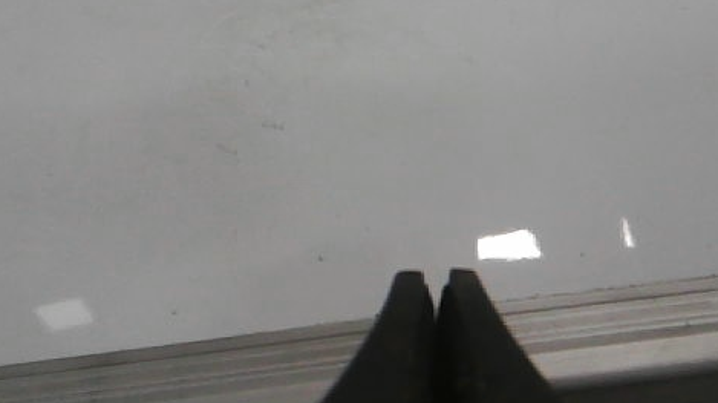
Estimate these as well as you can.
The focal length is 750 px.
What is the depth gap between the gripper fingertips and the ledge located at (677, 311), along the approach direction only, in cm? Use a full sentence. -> Along the gripper's pointing direction, the ledge located at (677, 311) lies ahead of the fingertips by 5.2 centimeters.
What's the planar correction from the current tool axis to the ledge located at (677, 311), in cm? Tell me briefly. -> You'd move 5.8 centimeters to the right and 3.5 centimeters down.
